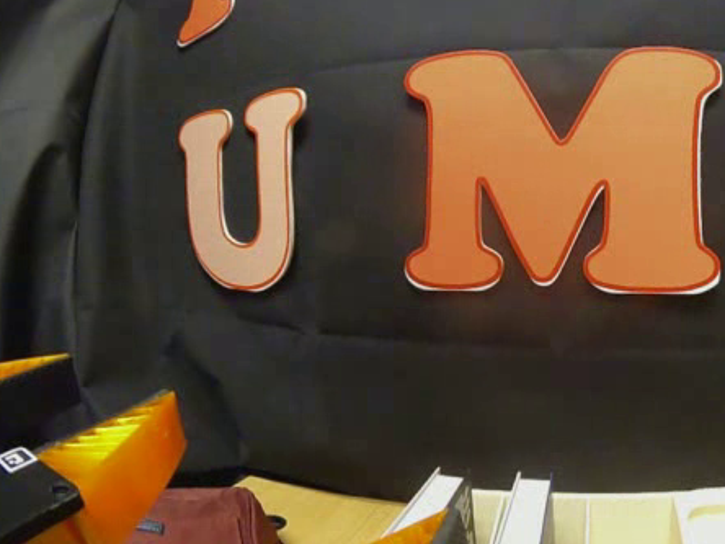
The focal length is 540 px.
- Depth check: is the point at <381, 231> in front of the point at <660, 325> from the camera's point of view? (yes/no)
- No.
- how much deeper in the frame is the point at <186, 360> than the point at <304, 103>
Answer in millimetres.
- Something like 236 millimeters.
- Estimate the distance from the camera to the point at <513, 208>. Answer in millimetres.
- About 540 millimeters.
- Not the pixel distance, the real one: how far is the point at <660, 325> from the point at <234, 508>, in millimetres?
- That's roughly 557 millimeters.
